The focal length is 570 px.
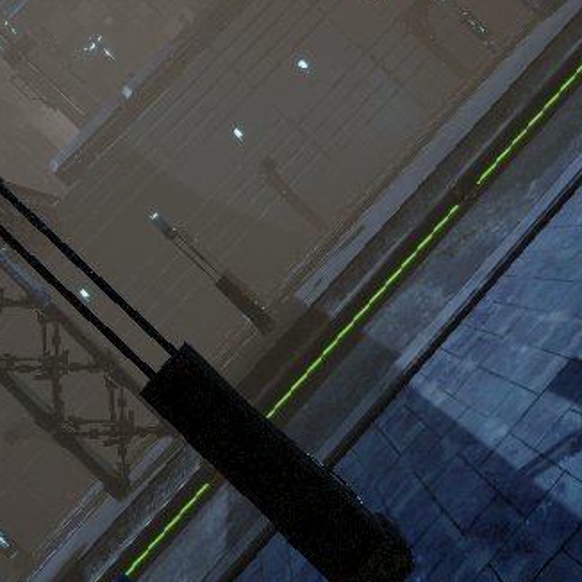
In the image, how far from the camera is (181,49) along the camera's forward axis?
102ft

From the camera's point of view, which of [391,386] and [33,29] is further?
[33,29]

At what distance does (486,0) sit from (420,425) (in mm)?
33224

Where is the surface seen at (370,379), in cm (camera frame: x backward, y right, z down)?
(-1231, 160, 170)

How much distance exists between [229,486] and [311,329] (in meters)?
4.87

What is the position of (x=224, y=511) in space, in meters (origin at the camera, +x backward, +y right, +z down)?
(-13.82, -1.57, 4.85)

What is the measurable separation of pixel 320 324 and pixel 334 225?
12.5 metres

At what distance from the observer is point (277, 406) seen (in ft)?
51.8

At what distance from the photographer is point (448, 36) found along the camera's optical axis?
32.1 m

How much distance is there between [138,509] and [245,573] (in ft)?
36.1

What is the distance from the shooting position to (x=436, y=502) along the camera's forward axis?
5.31 meters

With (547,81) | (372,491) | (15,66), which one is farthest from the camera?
(15,66)

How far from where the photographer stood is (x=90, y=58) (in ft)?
129

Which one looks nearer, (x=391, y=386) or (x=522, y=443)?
(x=522, y=443)

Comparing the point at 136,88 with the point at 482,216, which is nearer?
the point at 482,216

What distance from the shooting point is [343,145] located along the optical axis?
104 ft

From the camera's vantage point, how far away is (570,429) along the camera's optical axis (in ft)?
15.0

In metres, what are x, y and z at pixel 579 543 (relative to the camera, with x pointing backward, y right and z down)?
(-3.83, 1.72, 1.47)

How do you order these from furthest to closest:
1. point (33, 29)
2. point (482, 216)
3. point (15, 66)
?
point (33, 29)
point (15, 66)
point (482, 216)

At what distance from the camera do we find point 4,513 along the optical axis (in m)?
31.7

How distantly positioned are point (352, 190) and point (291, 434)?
68.1 feet

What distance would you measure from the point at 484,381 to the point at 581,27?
1633 cm

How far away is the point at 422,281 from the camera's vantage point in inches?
564
